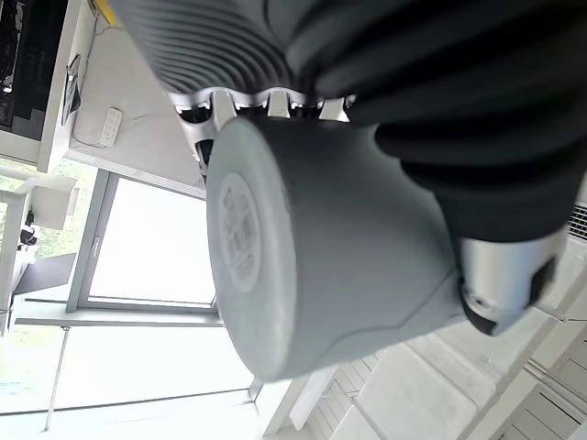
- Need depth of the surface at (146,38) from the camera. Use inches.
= 2.7
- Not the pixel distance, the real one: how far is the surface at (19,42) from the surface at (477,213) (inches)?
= 57.7
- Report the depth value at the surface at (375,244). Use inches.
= 2.9
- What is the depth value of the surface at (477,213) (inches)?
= 2.4
